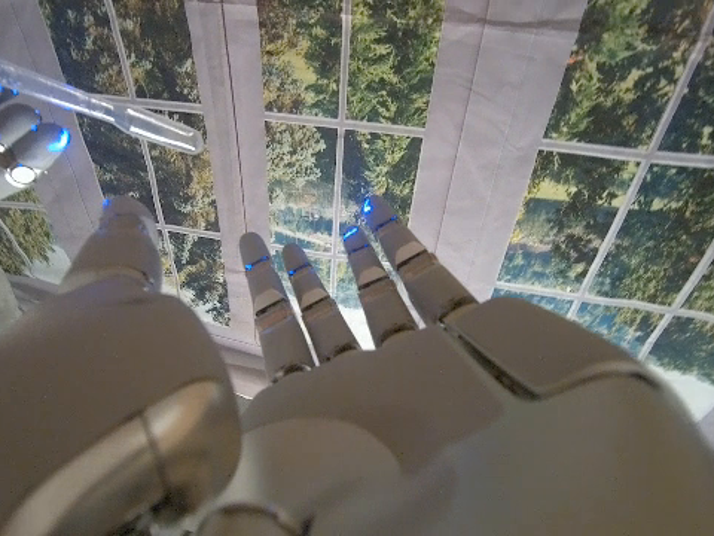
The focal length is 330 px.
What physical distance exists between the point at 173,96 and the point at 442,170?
0.410 meters

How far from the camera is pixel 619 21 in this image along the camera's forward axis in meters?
0.388

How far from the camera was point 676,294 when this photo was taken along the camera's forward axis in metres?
0.512

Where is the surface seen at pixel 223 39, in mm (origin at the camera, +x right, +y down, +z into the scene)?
(-179, -281, 440)

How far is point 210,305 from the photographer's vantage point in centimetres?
66.8

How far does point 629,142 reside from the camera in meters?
0.435

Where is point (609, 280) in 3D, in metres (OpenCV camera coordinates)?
(0.372, 0.018, 0.518)

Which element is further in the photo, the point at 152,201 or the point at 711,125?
the point at 152,201

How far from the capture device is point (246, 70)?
454 millimetres

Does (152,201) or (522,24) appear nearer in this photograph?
(522,24)

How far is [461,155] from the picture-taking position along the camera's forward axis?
0.467 meters

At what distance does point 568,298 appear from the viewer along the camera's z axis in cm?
53.8

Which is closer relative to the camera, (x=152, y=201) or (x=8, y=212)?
(x=152, y=201)

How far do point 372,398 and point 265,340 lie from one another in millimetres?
60

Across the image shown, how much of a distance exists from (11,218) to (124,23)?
493 mm

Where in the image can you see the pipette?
(106, 109)

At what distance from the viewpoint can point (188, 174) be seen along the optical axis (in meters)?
0.543

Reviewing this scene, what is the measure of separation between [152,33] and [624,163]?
64.4 cm
